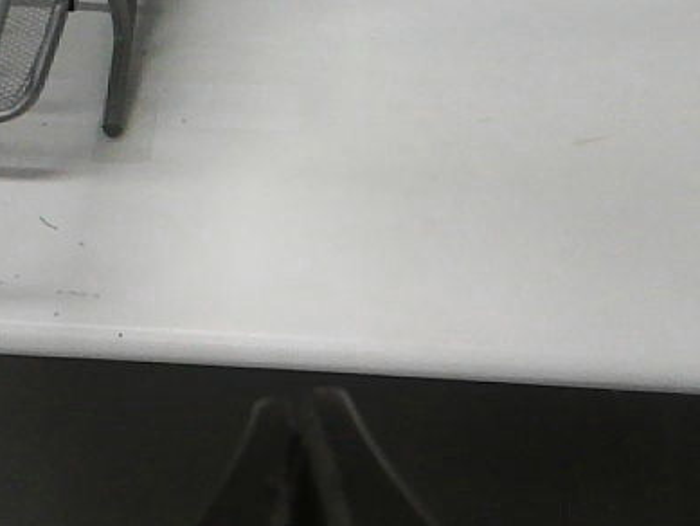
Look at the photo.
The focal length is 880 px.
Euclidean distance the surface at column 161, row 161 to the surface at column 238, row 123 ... 1.8 inches.
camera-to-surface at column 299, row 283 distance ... 16.3 inches.
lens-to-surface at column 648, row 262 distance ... 16.8 inches.
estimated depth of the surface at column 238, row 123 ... 18.0 inches.
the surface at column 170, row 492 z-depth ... 42.5 inches.
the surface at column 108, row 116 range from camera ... 17.5 inches.
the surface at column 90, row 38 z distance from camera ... 18.8 inches.
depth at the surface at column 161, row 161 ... 17.4 inches.
